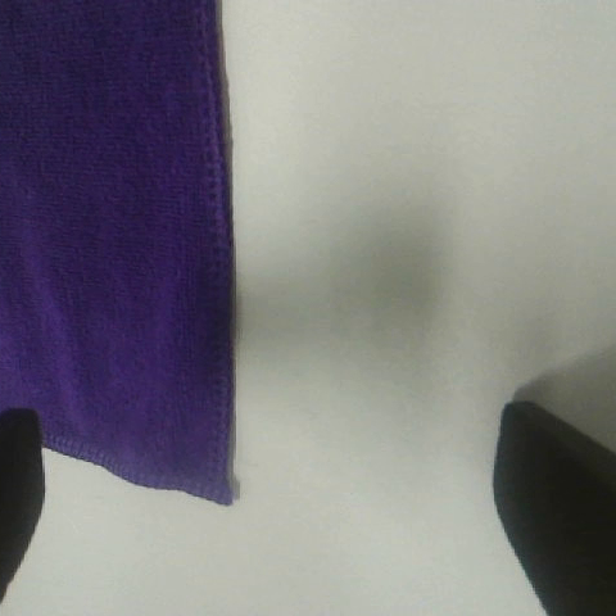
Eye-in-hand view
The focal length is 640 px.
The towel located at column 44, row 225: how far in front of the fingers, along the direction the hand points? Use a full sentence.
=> Ignoring sideways offset, the towel located at column 44, row 225 is ahead of the fingertips along the gripper's pointing direction by 51mm.
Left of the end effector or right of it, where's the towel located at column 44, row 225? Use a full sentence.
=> Aligning the TCP with the towel located at column 44, row 225 requires a shift to the left.
